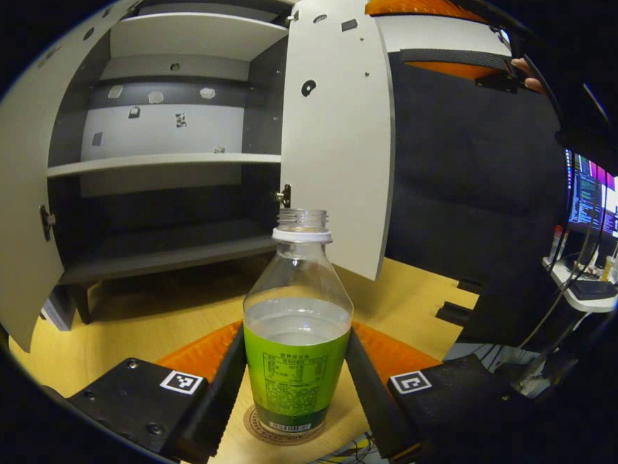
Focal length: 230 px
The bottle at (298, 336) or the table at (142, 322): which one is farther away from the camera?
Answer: The table, by depth.
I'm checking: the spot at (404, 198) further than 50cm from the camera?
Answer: Yes
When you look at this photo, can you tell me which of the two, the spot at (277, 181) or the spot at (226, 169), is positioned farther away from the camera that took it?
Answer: The spot at (226, 169).
